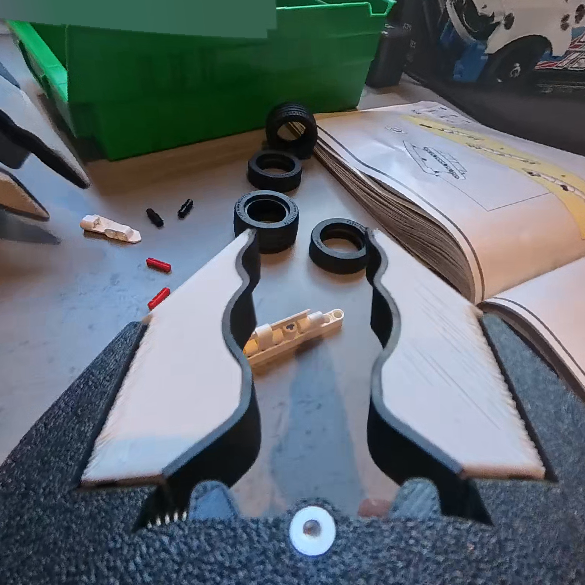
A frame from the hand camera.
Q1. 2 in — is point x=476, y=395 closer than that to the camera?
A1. no

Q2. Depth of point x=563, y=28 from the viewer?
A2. 13.0 in

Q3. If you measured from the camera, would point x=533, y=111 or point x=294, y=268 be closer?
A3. point x=294, y=268

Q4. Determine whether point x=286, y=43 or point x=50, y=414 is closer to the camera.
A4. point x=50, y=414

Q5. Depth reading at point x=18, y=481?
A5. 2.6 in

